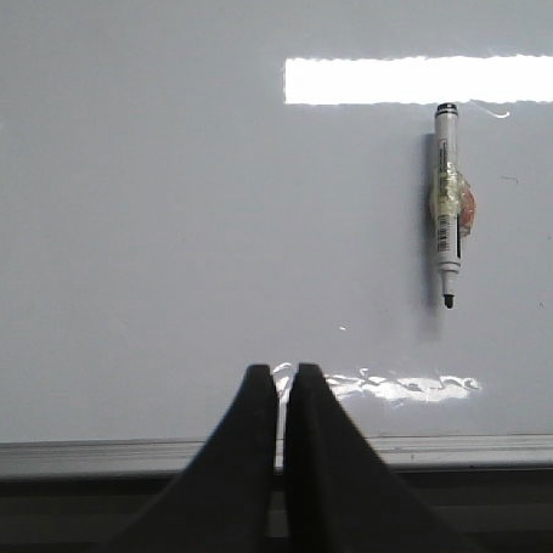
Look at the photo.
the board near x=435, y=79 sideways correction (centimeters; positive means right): 11.5
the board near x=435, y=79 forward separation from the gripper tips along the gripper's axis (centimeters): 34.8
